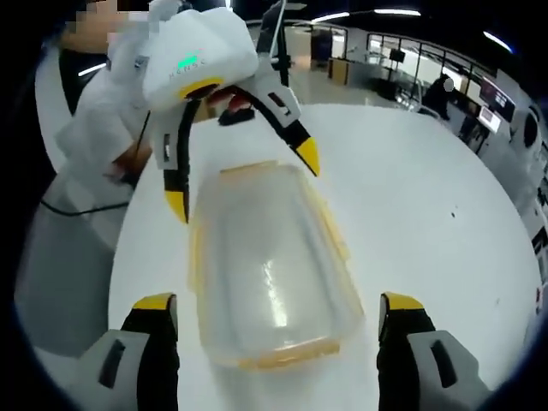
The depth at the spot at pixel <141, 296> is 6.5 inches.
Between the spot at pixel <340, 297> and the spot at pixel <141, 296>, the distance is 9.5 inches.
In this image, the spot at pixel <316, 141> is behind the spot at pixel <258, 182> by roughly 2.9 inches.
In camera coordinates, the spot at pixel <303, 57> has a depth of 153.6 inches.
The depth at the spot at pixel <236, 158> is 12.8 inches.
The distance between the lens and the spot at pixel <223, 121> is 16.5 inches.
The estimated depth of the spot at pixel <340, 297> from the camera is 6.6 inches.
